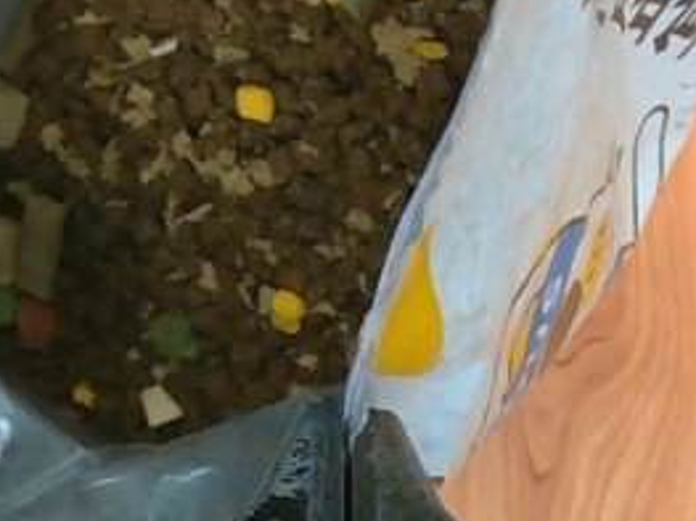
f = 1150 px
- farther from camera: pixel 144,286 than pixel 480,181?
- Yes
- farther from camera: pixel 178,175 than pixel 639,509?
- No
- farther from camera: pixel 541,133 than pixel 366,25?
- No
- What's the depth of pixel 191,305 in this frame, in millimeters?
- Around 308 mm
